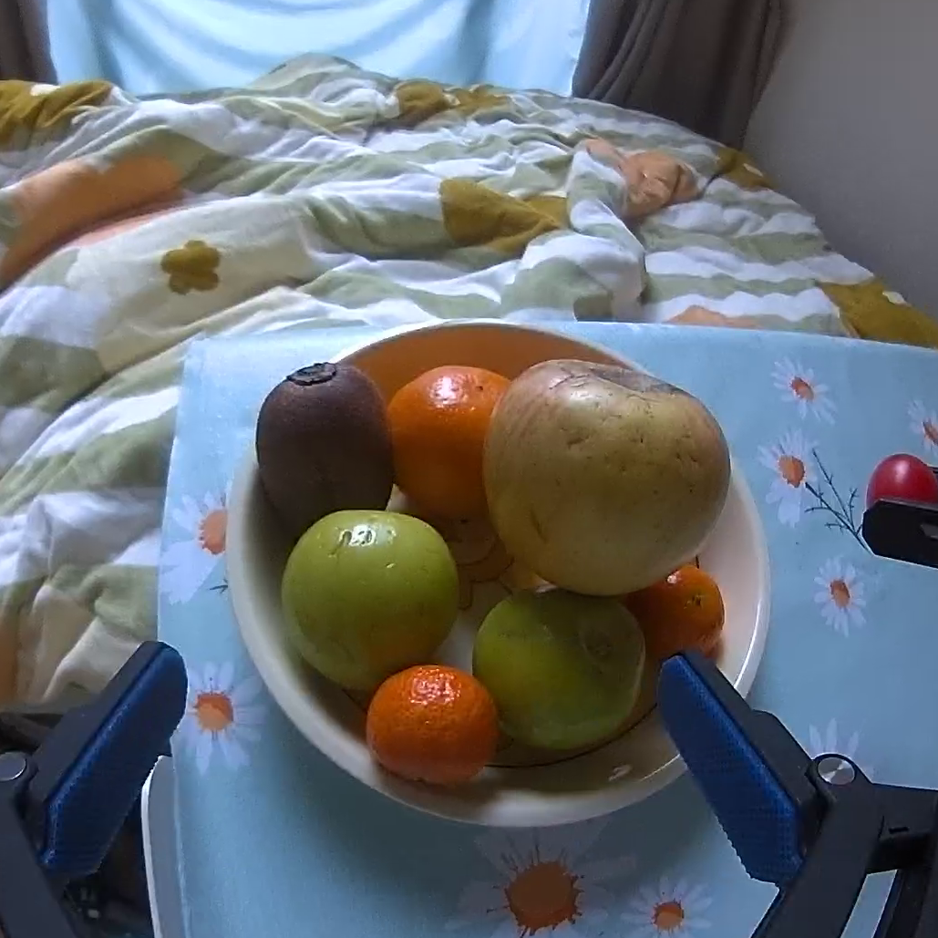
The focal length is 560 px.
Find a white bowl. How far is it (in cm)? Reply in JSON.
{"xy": [527, 788], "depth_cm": 15.2}
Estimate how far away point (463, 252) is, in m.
0.626
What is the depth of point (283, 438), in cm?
17.6
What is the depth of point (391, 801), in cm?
16.9
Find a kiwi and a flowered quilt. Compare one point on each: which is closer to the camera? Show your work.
Kiwi: pixel (324, 450), depth ≈ 17.6 cm
Flowered quilt: pixel (5, 310), depth ≈ 45.8 cm
Compare the depths: 17.6 < 45.8
Closer: kiwi
